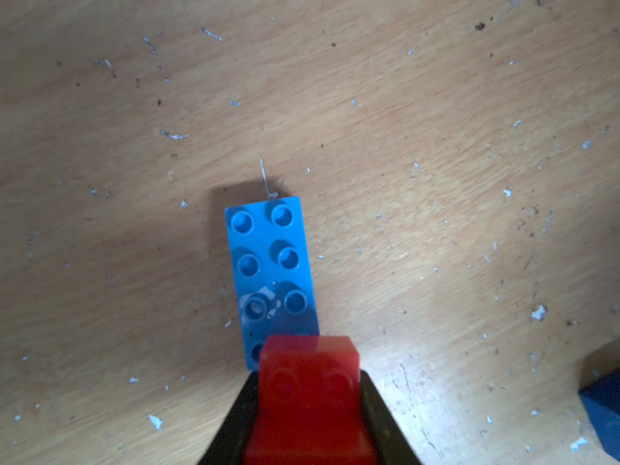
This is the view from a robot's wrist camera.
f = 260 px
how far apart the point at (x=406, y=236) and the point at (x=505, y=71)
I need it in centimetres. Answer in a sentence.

Going straight from the point at (x=406, y=236) to the point at (x=505, y=71) covers 9.5 cm.

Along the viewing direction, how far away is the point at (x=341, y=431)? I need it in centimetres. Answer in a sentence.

From the viewpoint of this photo, the point at (x=341, y=431) is 6.9 cm away.

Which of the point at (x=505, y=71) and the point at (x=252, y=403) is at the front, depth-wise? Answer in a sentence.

Of the two, the point at (x=505, y=71) and the point at (x=252, y=403), the one nearest the camera is the point at (x=252, y=403).

